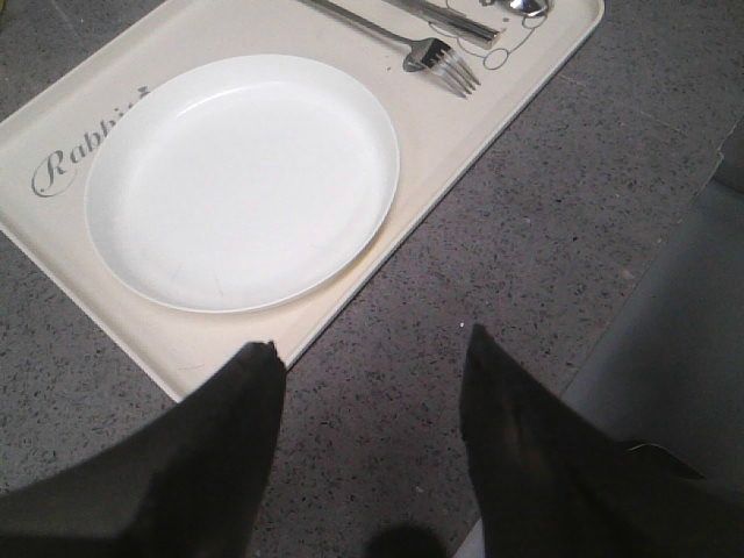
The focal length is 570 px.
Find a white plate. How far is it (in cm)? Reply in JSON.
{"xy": [247, 179], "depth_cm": 35.1}
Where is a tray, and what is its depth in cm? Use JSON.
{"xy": [50, 140], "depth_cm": 38.4}
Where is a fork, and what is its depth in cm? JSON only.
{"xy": [433, 55], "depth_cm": 37.8}
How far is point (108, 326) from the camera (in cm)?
30.6
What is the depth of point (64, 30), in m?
0.445
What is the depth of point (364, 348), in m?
0.296
